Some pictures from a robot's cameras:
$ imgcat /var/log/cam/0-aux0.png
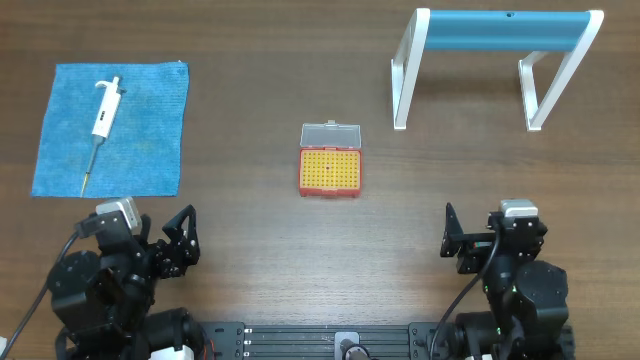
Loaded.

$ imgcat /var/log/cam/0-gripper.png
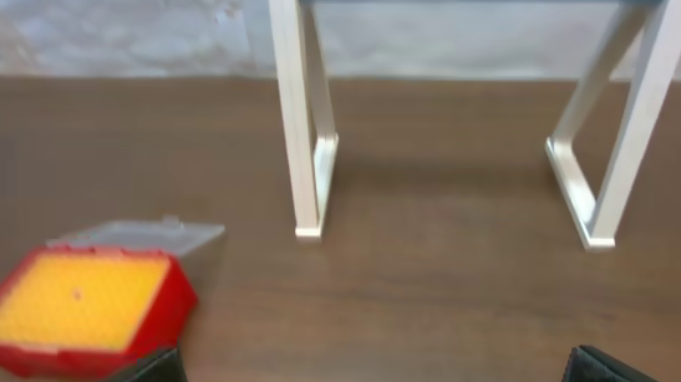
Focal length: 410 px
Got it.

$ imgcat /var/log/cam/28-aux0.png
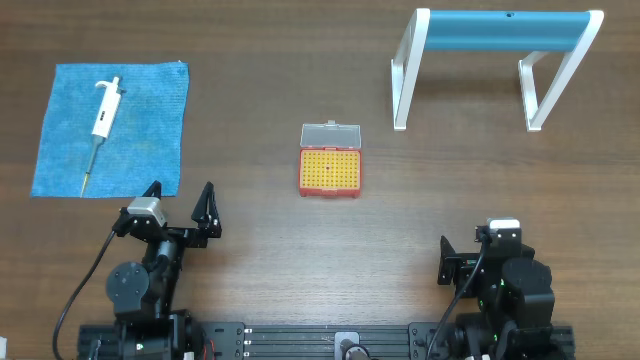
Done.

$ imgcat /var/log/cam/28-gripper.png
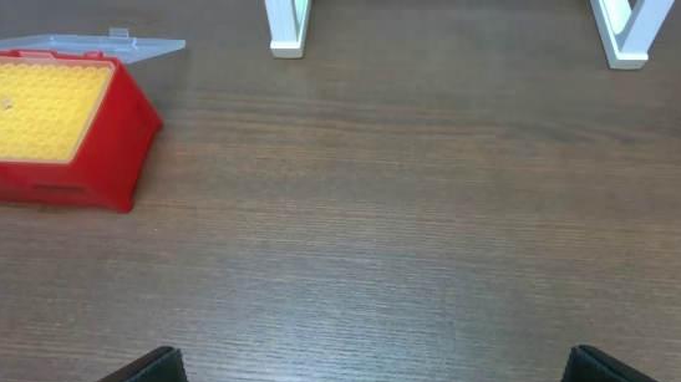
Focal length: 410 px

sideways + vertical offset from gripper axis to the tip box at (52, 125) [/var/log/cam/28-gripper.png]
left by 0.197 metres / up by 0.012 metres

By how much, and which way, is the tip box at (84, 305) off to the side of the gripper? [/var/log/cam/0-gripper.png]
left by 0.215 metres

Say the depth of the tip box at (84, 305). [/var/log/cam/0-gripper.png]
approx. 0.296 metres

